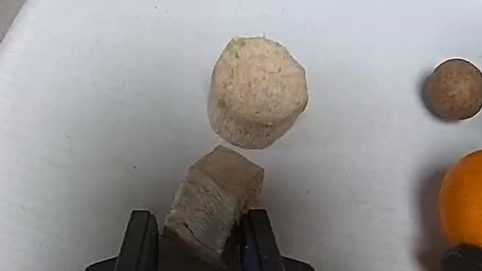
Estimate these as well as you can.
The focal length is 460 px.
- What does the tan block seen at (216,203) measure across, in centimeters?
- 1.7 centimetres
- Estimate depth: the tan block seen at (216,203).
A: 16.1 centimetres
B: 10.8 centimetres
- B
- From the image, estimate how long the tan block seen at (216,203) really is.
A: 5.5 centimetres
B: 1.3 centimetres
C: 2.7 centimetres
D: 11.1 centimetres
- C
